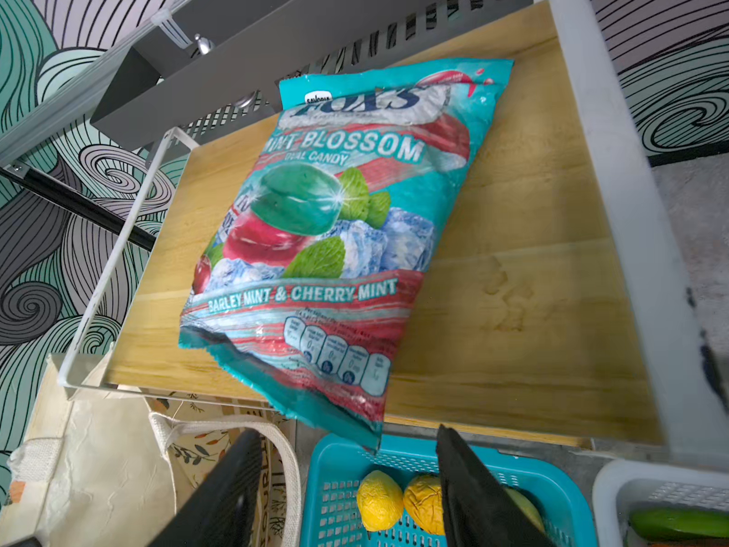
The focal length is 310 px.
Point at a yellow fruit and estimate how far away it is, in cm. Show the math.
Pixel: (380, 494)
Opposite edges: (358, 506), (402, 493)
Size in pixels = √((402 − 358)² + (506 − 493)²) = 46 px
Actual size ≈ 5.3 cm
Depth = focal length × actual size ÷ size in pixels = 310 × 5.3 ÷ 46 = 35.7 cm
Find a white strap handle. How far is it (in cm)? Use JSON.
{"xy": [167, 428], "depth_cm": 25.8}
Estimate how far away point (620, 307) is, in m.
0.096
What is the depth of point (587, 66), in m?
0.106
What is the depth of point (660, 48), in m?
0.323
